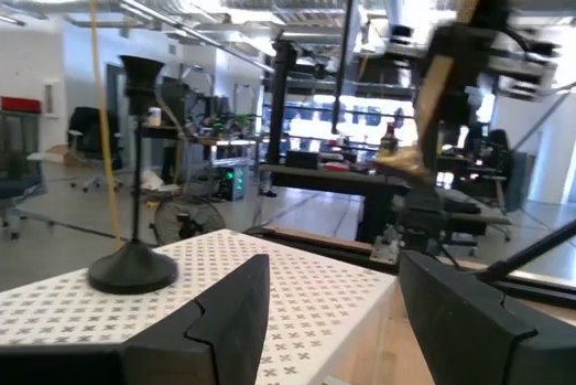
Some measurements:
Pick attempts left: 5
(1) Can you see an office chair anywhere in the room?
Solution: Yes, in the background.
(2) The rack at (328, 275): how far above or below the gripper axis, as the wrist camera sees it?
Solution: 12.0 cm down
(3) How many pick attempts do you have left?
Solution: I have 5 pick attempts left.
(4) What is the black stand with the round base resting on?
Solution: The white patterned table.
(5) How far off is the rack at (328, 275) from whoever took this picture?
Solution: 32.8 cm
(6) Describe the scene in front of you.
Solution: Your dark gripper fingers are at the bottom of the view, near a white table patterned with small marks. A black stand with a round base is on the table, and part of a blurry robot-like machine is at the upper right. Behind them is a bright, open workshop with equipment, chairs and large windows.
